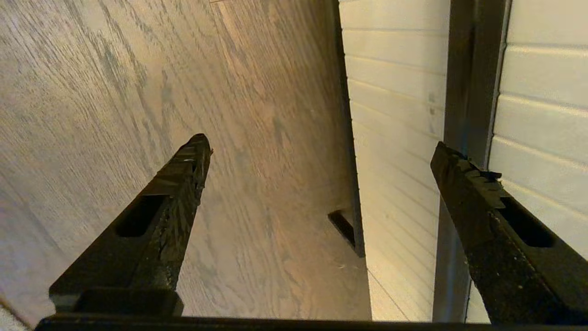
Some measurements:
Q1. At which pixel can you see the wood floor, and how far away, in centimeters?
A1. (137, 92), 32.9 centimeters

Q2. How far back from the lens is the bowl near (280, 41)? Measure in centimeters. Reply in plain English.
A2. No bowl in view, so I can't say.

